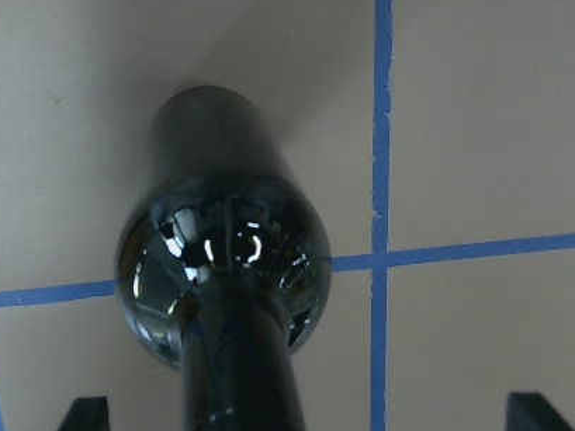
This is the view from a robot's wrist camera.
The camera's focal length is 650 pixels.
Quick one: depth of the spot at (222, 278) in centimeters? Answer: 18.5 cm
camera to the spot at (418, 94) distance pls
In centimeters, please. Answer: 36.1 cm
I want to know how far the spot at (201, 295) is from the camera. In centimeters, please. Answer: 18.2 cm
